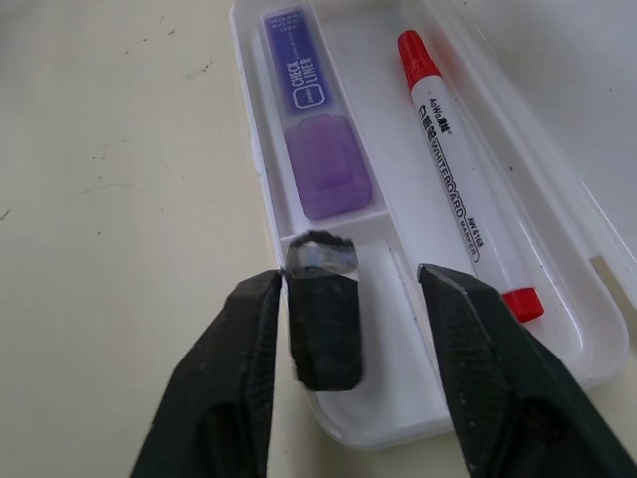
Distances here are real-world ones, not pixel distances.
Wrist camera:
Query: Checking: how far is the spot at (621, 351) from the spot at (488, 154)? No need to be exact. Tell me briefly.
Result: Around 8 centimetres.
Query: Checking: how far is the spot at (530, 324) from the spot at (270, 195)? No need to be exact. Tell me briefly.
Result: Around 10 centimetres.
Query: Checking: how far is the spot at (172, 190) from the spot at (230, 78)? No need to be exact. Tell me briefly.
Result: Around 7 centimetres.
Query: Estimate the camera's range to the spot at (172, 190). No need to be exact. Answer in a sentence.
Result: The depth is 17 centimetres.
Query: 20 centimetres: is the spot at (530, 324) farther than that from the camera? Answer yes or no.
Result: No
Query: How far is the spot at (230, 78) from where the picture was taken? No need to be exact. Tell me briefly.
Result: 19 centimetres.
